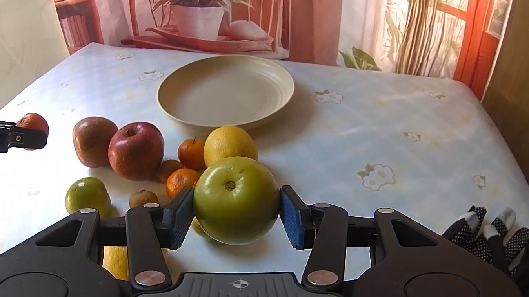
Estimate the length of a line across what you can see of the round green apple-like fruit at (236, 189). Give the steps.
Actual size ≈ 4.2 cm
Opposite edges: (236, 156), (236, 244)
Size in pixels = 244 - 156 = 88 px
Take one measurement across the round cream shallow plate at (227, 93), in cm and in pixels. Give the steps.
Actual size ≈ 19.5 cm
Opposite edges: (156, 92), (294, 92)
Size in pixels = 294 - 156 = 138 px
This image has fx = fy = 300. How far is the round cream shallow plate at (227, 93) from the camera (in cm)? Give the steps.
Distance from the camera = focal length · actual size / size in pixels = 300 · 19.5 / 138 = 42.4 cm
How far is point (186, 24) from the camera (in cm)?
67.6
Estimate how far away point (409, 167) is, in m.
0.299
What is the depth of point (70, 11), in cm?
75.3
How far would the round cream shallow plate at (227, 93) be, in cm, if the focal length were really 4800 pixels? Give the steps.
Distance from the camera = focal length · actual size / size in pixels = 4800 · 19.5 / 138 = 678.3 cm
